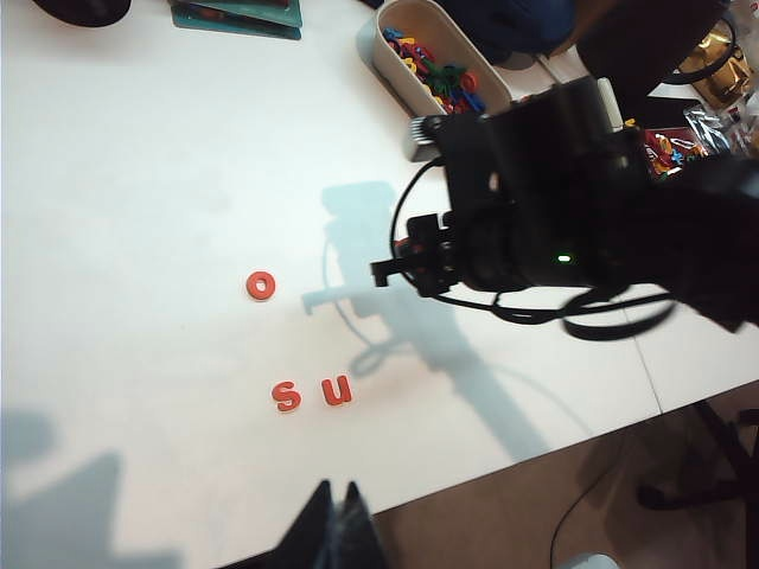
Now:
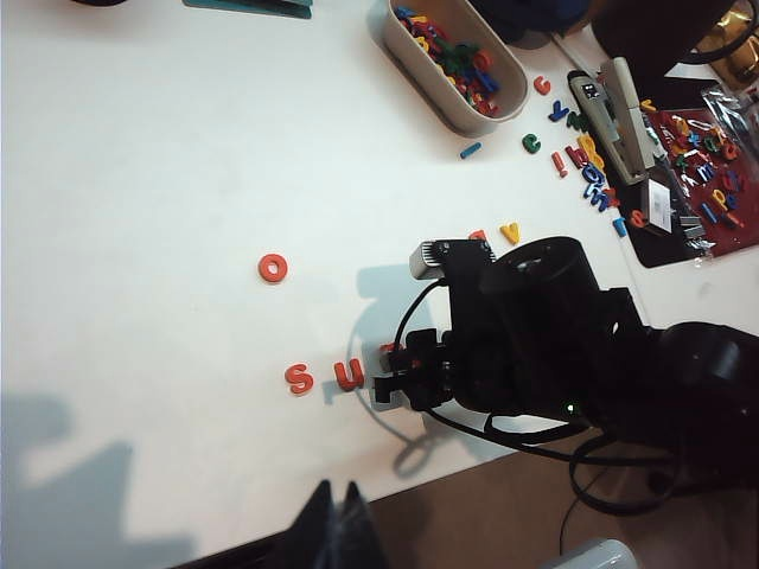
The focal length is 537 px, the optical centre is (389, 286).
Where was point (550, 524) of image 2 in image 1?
[540, 539]
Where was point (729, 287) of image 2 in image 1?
hidden
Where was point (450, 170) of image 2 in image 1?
[437, 187]
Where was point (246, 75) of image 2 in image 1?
[235, 94]
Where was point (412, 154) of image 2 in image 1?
[400, 172]
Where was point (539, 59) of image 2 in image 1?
[524, 79]
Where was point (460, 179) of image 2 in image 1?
hidden
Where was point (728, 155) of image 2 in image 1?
hidden
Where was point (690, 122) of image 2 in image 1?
[673, 141]
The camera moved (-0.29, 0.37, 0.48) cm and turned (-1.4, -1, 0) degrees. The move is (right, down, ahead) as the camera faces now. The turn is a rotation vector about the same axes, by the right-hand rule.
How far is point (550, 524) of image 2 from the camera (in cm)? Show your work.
Same point in image 1: (540, 539)
Lens distortion: small
With the camera's turn undone = (540, 539) rotated by (1.4, 1, 0) degrees = (548, 524)
Parallax in x = 548 - 550 = -2 px, too small to triangulate
Depth ~ 127.6 cm
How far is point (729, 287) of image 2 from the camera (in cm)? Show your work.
Same point in image 1: hidden, so can't triangulate
Depth ~ 73.8 cm
